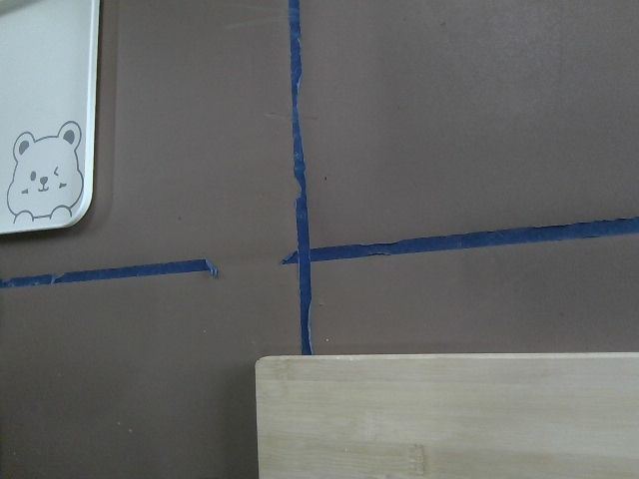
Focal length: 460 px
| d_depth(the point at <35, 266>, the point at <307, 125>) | 0.10 m |
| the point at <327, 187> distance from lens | 0.35 m |
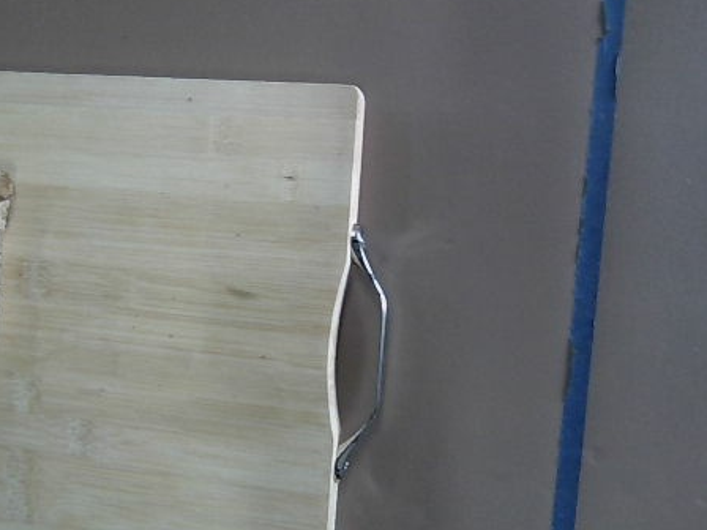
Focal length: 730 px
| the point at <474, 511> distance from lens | 0.34 m |
